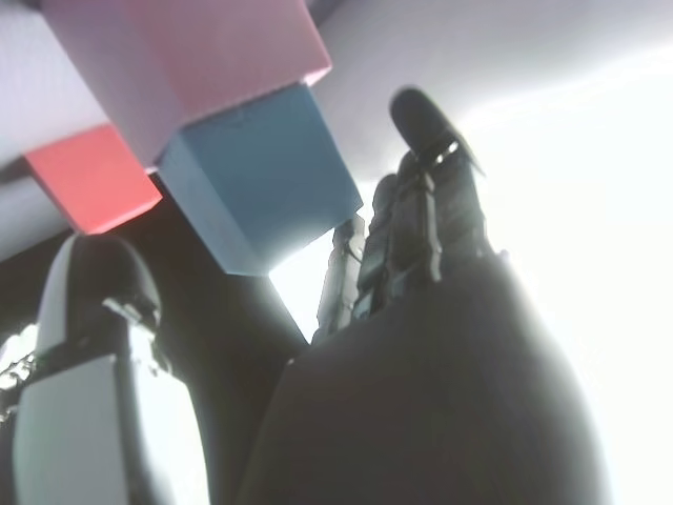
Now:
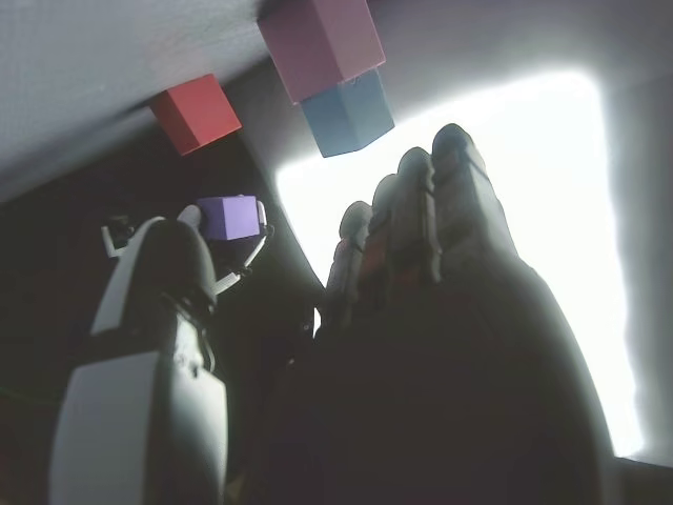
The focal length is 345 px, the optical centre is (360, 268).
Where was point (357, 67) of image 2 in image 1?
[240, 80]
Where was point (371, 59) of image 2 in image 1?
[288, 62]
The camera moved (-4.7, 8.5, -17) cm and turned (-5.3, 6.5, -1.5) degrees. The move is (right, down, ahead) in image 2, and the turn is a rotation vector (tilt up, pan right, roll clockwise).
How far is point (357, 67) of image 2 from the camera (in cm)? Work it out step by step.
Match in image 1: (240, 80)
Lens distortion: small
With the camera's turn undone = (240, 80) rotated by (5.3, -6.5, 1.5) degrees = (191, 21)
Shift in x = 191 - 357 = -166 px
Pixels from centre = 191 - 360 = -169 px
Depth = (focal length * move right - pixels from centre * move ahead) / shift = (345 * (-4.7) - (-169) * (-17)) / (-166) = (-1621.5 - 2873) / (-166) = -4494.5 / (-166) = 27.1 cm
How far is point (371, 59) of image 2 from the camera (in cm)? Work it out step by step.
Match in image 1: (288, 62)
Lens distortion: small
With the camera's turn undone = (288, 62) rotated by (5.3, -6.5, 1.5) degrees = (246, 6)
Shift in x = 246 - 371 = -125 px
Pixels from centre = 246 - 360 = -114 px
Depth = (focal length * move right - pixels from centre * move ahead) / shift = (345 * (-4.7) - (-114) * (-17)) / (-125) = (-1621.5 - 1938) / (-125) = -3559.5 / (-125) = 28.5 cm
